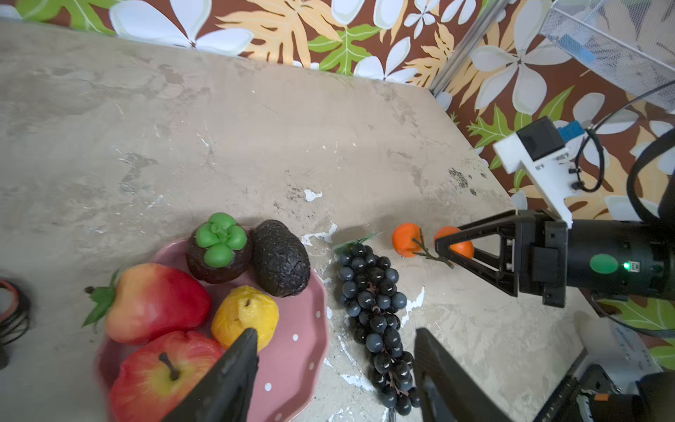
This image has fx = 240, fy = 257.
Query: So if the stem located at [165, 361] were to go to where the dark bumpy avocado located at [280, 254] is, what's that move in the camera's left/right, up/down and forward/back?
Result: Right: 5.5 cm, up: 5.0 cm, forward: 8.0 cm
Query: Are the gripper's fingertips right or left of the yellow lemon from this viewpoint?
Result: Right
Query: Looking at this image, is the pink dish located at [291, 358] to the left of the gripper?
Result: Yes
